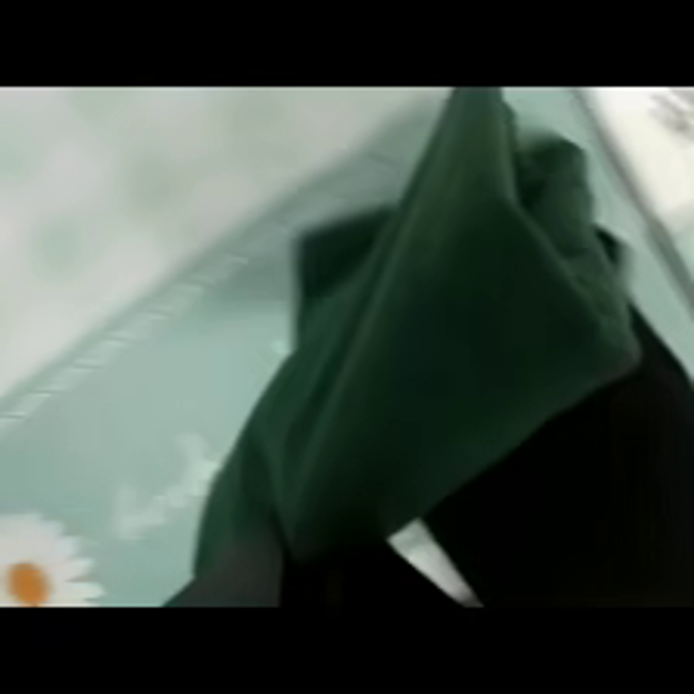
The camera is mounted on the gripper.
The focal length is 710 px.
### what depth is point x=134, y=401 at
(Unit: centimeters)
53.3

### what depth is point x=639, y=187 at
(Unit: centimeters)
43.5

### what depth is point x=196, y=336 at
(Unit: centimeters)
51.5

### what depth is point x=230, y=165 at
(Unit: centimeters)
48.9

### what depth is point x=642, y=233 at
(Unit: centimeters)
44.0

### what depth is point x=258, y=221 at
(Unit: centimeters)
49.0

